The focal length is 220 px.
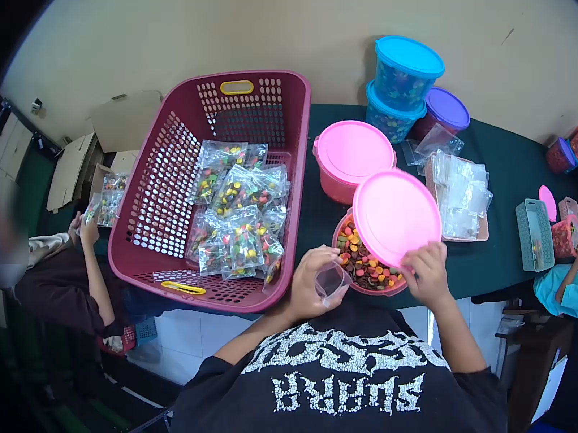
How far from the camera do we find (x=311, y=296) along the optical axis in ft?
1.06

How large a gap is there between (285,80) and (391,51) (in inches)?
12.18

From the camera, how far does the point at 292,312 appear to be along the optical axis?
34.7cm

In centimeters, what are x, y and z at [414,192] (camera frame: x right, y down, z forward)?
(26.5, -5.3, 41.6)

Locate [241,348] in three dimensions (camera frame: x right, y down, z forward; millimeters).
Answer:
(-98, 252, 364)

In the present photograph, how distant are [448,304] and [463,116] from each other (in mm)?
717

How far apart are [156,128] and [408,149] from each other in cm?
87.2

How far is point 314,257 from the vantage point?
32.2 cm

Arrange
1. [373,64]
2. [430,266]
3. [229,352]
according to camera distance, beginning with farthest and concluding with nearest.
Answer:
[373,64] > [229,352] > [430,266]

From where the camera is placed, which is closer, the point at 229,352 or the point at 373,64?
the point at 229,352

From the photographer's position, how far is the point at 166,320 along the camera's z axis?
148.3cm

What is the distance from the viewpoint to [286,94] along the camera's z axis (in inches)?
21.72

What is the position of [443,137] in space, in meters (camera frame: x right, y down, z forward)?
(0.556, -0.300, 0.628)

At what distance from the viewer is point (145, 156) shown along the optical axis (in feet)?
1.62

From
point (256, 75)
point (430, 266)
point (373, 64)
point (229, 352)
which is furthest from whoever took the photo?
point (373, 64)

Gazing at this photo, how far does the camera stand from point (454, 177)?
581 millimetres

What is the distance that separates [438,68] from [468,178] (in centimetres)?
39.5

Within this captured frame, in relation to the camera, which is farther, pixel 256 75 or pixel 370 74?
pixel 370 74

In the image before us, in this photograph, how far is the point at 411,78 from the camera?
456 millimetres

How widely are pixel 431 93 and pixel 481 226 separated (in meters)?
0.54

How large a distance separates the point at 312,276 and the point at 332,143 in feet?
1.28

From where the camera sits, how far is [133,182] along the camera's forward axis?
0.46 meters
